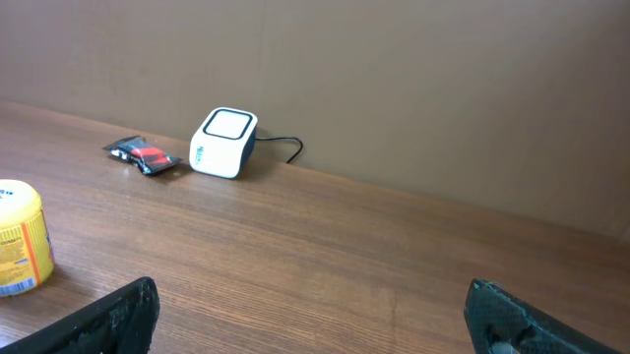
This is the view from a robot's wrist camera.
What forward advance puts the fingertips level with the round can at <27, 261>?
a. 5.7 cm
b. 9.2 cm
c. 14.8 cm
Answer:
c.
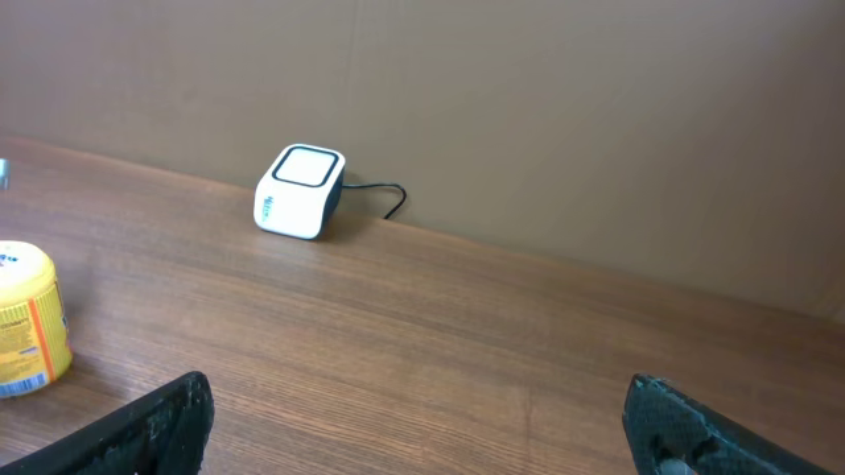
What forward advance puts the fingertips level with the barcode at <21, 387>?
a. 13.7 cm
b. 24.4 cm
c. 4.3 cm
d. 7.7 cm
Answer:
a.
